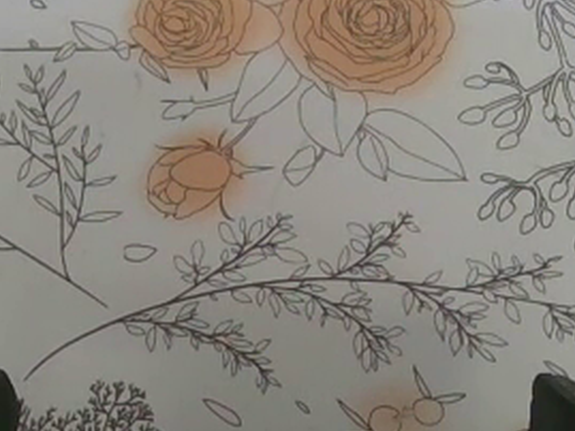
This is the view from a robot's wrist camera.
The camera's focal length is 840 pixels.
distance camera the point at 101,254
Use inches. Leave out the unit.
7.1
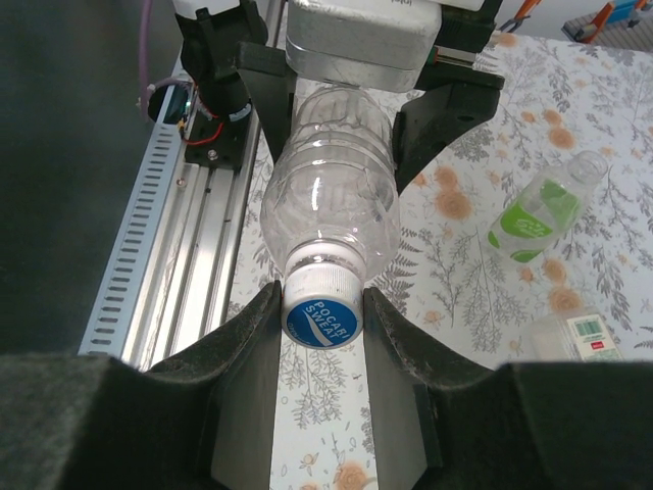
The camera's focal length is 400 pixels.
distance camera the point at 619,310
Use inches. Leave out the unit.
18.2
